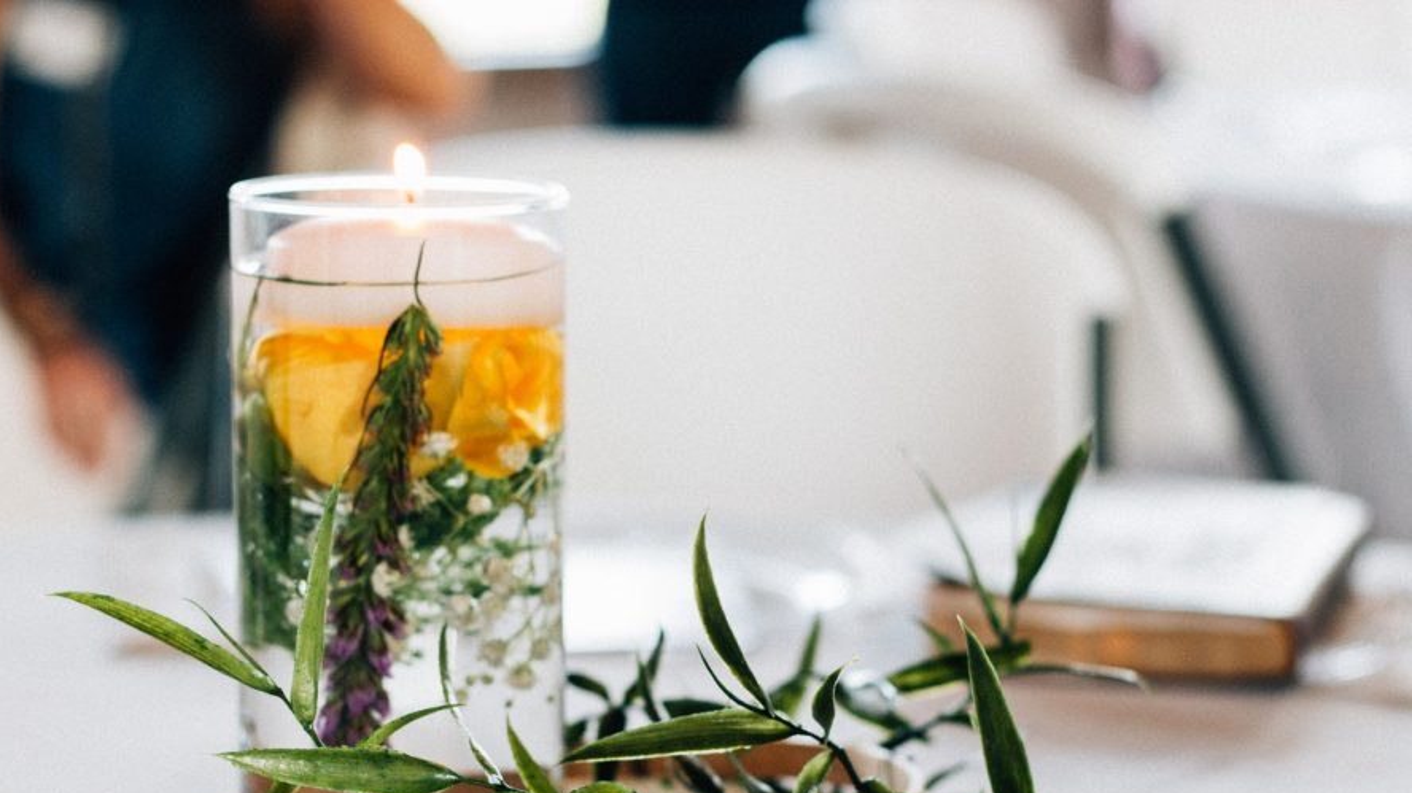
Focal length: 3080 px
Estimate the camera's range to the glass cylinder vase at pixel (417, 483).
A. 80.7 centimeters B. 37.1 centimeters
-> A. 80.7 centimeters
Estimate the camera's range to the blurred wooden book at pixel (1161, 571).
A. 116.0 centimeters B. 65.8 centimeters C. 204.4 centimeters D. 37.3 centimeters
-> A. 116.0 centimeters
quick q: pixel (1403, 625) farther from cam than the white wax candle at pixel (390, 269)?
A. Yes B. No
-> A. Yes
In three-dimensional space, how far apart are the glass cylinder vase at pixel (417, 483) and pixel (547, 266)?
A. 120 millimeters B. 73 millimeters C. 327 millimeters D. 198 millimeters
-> B. 73 millimeters
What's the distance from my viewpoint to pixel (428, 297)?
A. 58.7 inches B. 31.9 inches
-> B. 31.9 inches
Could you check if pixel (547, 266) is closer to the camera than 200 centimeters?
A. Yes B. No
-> A. Yes
